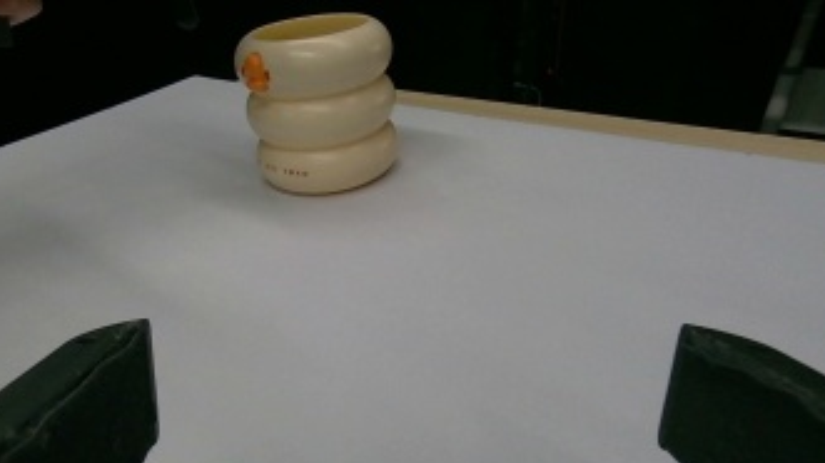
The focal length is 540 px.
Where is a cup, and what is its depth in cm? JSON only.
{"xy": [312, 60], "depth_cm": 31.6}
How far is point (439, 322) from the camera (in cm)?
25.3
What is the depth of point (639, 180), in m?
0.337
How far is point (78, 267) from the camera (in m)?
0.337
